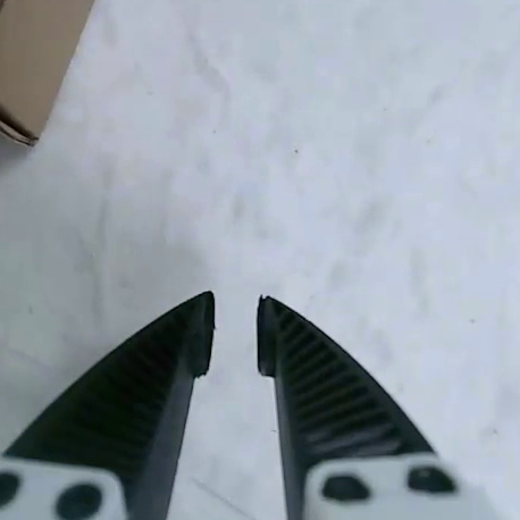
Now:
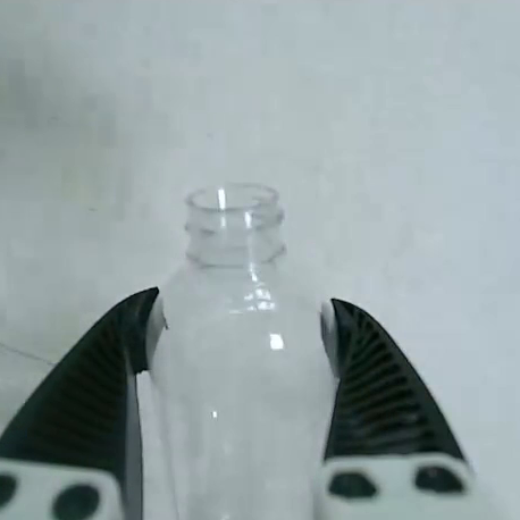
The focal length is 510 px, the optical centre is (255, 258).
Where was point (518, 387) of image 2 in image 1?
out of view
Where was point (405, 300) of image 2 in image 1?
out of view
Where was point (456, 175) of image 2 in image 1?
out of view
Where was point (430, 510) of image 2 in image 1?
on the gripper
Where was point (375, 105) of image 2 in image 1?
out of view
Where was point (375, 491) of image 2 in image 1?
on the gripper
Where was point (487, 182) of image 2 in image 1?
out of view
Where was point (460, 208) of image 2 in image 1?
out of view
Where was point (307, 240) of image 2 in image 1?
out of view
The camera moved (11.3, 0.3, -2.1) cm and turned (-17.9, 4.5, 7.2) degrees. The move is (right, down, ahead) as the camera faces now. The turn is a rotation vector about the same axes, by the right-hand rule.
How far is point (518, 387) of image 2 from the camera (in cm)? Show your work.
In image 1: out of view, so can't triangulate
Depth: about 25.5 cm
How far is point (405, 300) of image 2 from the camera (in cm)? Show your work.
In image 1: out of view, so can't triangulate
Depth: about 23.6 cm
